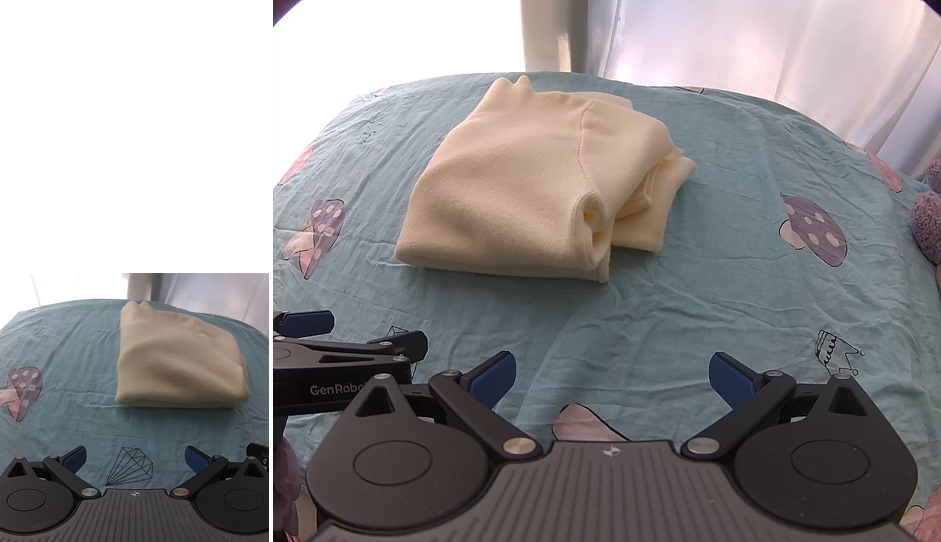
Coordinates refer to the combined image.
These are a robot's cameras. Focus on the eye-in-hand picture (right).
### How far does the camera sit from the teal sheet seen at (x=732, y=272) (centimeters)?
Roughly 24.8 centimeters from the viewpoint.

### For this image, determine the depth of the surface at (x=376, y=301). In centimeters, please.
I'd estimate 22.7 centimeters.

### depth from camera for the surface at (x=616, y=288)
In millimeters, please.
234 millimeters or so.

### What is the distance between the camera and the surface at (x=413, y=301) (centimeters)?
Somewhere near 22.8 centimeters.

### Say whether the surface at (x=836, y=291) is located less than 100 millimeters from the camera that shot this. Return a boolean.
False

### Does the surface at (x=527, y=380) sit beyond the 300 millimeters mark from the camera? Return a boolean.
False

